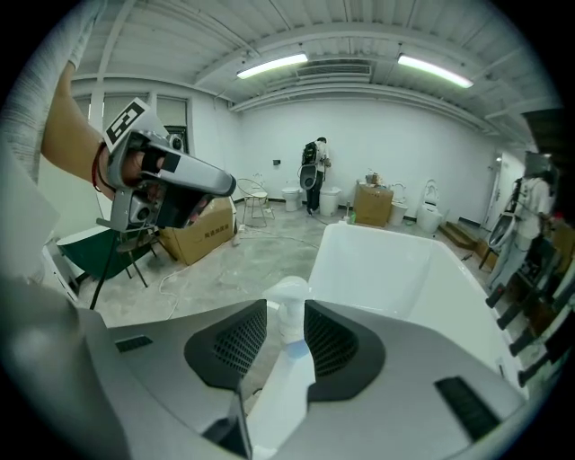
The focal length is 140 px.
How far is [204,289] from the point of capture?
1.08 m

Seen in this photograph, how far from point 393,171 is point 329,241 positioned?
328.8 centimetres

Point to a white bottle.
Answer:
(290, 296)

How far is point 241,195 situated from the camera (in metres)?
4.19

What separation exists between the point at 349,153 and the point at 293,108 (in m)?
1.86

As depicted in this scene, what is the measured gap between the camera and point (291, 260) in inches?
59.61

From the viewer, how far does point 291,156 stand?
130.16 inches

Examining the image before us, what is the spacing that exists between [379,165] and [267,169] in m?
2.95

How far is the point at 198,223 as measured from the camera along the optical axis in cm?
138.4

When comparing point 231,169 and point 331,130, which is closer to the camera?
point 331,130

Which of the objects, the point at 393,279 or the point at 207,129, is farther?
the point at 207,129

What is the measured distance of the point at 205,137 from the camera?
102.47 inches

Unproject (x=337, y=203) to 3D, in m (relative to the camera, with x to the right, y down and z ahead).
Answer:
(1.140, -0.586, 2.933)

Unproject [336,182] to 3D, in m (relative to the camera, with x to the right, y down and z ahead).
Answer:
(1.226, -1.158, 3.153)

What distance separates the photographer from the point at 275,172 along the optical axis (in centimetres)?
365.1

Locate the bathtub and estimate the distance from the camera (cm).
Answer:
(403, 269), 62.6 cm

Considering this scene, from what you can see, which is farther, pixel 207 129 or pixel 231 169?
pixel 231 169

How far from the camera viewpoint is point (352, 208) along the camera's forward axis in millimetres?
3162

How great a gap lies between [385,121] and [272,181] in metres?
3.29
